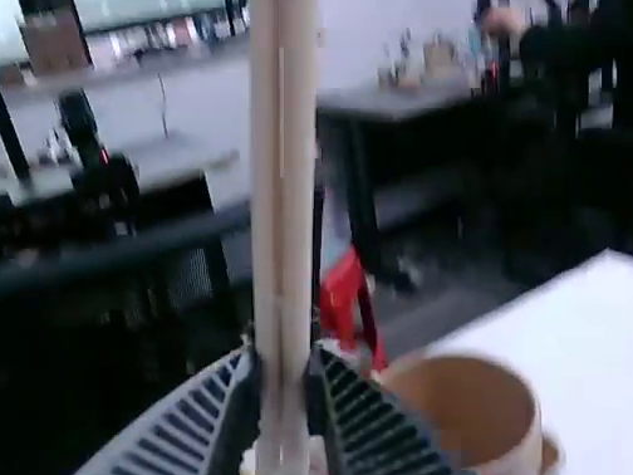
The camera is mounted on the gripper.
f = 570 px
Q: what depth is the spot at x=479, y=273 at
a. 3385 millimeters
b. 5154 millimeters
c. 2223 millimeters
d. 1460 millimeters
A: c
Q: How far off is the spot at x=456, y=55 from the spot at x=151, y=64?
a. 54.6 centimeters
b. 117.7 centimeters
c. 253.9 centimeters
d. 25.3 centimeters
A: b
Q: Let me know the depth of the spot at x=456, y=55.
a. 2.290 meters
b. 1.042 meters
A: a
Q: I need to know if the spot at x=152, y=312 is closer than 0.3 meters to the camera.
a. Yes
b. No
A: b
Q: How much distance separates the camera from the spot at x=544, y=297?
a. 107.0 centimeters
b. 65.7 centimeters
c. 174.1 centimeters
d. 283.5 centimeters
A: b
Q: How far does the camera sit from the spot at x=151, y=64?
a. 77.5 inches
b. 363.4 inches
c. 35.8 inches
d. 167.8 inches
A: a
